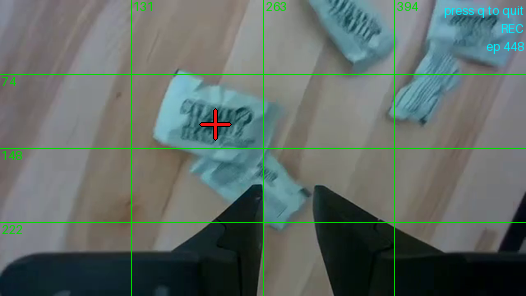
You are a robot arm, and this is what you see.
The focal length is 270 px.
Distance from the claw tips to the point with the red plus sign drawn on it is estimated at 48mm.
